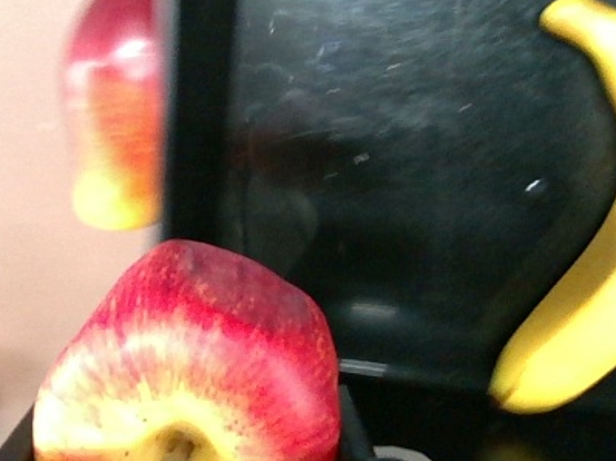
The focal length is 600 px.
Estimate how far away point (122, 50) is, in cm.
24.2
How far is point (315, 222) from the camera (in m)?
0.304
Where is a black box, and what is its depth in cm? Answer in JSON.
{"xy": [199, 42], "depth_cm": 23.1}
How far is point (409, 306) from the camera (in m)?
0.308
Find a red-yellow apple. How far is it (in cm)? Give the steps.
Location: (184, 412)
Edge pixels: (37, 395), (338, 395)
Size in pixels = 338 - 37 = 301 px
Physical size: about 6.2 cm
Depth = focal length * physical size / size in pixels = 600 * 6.2 / 301 = 12.4 cm
